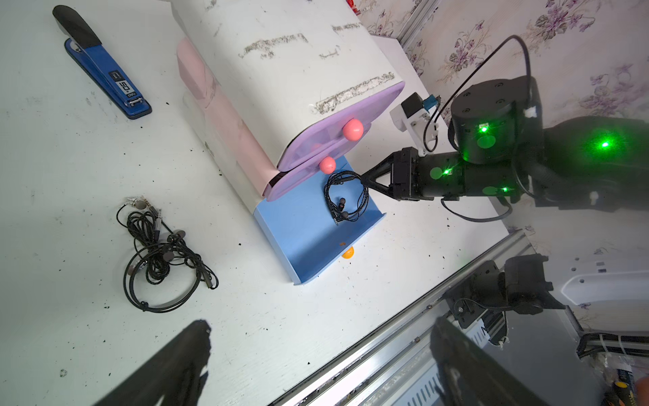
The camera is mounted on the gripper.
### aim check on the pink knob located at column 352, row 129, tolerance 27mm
no

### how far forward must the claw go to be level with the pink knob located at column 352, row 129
19.5cm

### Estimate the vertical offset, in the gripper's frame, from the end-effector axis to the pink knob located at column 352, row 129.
4.0cm up

